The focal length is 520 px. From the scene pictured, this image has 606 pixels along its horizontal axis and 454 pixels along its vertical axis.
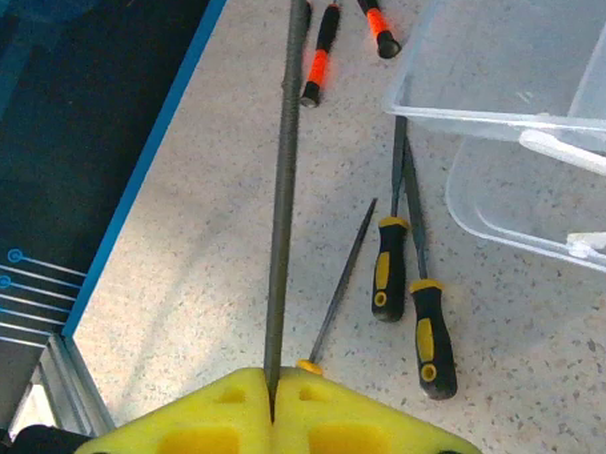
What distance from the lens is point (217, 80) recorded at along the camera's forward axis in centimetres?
57.2

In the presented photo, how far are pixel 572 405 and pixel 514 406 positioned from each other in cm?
2.4

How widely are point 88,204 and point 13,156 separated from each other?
0.368ft

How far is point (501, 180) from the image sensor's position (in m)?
0.283

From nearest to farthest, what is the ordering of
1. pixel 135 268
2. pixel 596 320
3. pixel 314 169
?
pixel 596 320, pixel 314 169, pixel 135 268

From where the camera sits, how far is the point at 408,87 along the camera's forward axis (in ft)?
0.558

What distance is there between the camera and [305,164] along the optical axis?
1.341 feet

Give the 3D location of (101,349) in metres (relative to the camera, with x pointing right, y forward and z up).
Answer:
(-0.221, 0.562, -0.134)

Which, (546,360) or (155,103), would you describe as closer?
(546,360)

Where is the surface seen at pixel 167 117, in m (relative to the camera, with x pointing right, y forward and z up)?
(-0.179, 0.670, 0.144)

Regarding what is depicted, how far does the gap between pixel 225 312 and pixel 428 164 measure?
20.1 cm

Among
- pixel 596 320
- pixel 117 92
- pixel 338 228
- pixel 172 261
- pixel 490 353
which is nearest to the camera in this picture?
pixel 596 320

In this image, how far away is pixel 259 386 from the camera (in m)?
0.082

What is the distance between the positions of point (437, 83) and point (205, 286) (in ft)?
1.069

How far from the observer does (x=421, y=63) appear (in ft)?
0.560

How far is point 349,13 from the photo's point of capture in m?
0.431

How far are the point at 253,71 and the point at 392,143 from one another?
224mm

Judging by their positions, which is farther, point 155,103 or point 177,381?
point 155,103

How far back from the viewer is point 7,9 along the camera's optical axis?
1.847 ft

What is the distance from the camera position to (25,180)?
2.056 ft

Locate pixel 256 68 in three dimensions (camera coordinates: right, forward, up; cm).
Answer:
(-4.7, 51.7, 16.0)

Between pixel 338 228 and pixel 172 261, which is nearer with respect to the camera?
pixel 338 228

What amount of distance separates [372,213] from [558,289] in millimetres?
125
